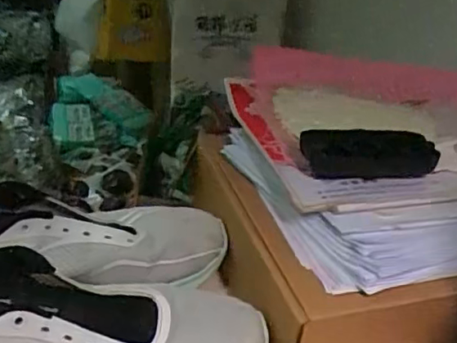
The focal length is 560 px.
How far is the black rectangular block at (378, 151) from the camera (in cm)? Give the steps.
Opposite edges: (301, 153), (440, 153)
Actual size ≈ 12.1 cm
Size in the image = 440 − 301 = 139 px
Depth = focal length × actual size ÷ size in the image = 560 × 12.1 ÷ 139 = 48.7 cm
